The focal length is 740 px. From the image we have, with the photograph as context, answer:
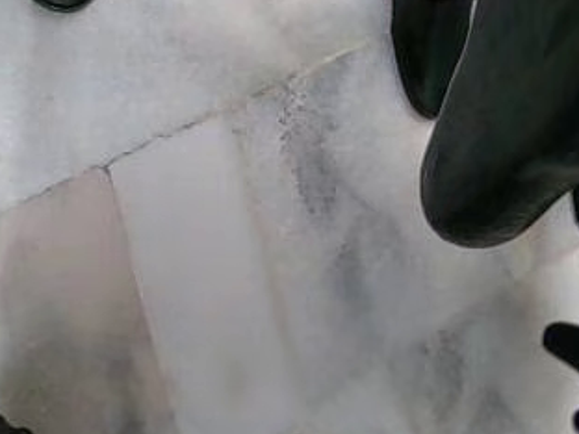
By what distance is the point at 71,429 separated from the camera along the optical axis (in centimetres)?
62.4

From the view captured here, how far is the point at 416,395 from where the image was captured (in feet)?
2.373

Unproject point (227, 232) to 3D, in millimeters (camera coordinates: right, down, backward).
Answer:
(-57, 14, -658)

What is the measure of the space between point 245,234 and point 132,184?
11.1 centimetres

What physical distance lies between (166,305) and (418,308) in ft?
0.798

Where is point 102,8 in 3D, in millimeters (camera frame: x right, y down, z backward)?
(-156, -173, -612)

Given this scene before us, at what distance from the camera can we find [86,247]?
62.1 centimetres

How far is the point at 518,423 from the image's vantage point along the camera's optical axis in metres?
0.768

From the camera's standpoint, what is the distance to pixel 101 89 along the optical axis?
61.6 centimetres

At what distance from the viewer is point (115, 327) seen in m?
0.632

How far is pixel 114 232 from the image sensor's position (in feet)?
2.058

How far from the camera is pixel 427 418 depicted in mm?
729

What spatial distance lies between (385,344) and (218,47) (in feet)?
1.026

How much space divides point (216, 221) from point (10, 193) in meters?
0.179

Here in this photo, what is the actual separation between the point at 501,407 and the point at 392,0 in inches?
16.00

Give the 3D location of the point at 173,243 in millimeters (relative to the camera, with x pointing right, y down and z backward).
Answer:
(-103, 24, -644)

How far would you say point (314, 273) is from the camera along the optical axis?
2.252 feet

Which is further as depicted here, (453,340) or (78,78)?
(453,340)

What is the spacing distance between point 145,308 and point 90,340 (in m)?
0.056
